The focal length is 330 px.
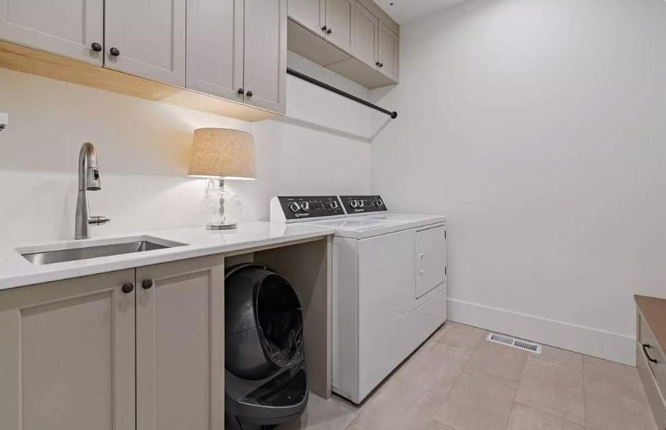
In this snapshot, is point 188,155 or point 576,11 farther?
point 576,11

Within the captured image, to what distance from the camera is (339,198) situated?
2643 millimetres

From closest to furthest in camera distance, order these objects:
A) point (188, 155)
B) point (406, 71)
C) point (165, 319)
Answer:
point (165, 319)
point (188, 155)
point (406, 71)

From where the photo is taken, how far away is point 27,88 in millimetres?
1298

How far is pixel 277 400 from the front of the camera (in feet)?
4.56

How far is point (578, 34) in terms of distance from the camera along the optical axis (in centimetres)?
222

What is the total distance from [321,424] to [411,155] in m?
2.23

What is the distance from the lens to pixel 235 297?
4.82 feet

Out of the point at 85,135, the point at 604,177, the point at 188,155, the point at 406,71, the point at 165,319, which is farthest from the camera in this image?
the point at 406,71

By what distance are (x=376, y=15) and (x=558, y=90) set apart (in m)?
1.49

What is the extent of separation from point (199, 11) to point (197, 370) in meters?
1.49

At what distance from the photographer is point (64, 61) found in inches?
46.4

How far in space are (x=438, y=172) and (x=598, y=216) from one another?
113 centimetres

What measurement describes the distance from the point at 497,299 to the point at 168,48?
8.79ft

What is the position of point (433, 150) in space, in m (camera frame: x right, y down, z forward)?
(0.87, -0.55, 2.86)

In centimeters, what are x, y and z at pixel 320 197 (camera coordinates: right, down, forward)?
(-9, -13, 246)

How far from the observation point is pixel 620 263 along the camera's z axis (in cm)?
213

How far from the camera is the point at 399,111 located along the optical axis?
3.05 metres

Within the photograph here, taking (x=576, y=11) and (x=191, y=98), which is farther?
(x=576, y=11)

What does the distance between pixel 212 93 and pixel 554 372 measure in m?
2.47

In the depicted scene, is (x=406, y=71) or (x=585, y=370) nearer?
(x=585, y=370)

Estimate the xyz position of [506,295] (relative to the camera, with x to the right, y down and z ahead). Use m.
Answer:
(1.34, 0.62, 2.55)

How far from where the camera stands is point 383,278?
6.00ft
